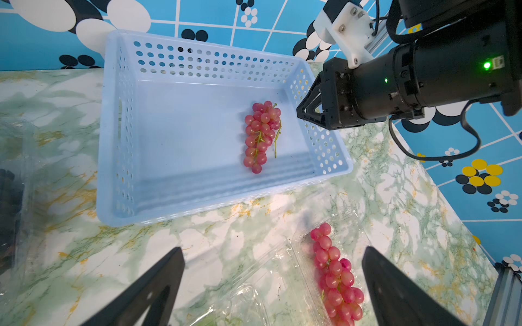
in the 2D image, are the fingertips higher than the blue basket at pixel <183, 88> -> no
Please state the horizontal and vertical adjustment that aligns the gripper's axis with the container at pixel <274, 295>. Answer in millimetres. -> 7 mm right, 204 mm down
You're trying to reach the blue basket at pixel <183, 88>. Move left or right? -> left
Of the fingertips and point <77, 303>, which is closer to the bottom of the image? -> point <77, 303>
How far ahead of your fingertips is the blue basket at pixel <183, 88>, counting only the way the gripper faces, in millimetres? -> 304 mm
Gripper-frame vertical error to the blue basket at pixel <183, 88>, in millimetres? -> 33 mm up
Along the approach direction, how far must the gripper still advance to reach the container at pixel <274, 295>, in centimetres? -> 8.6 cm
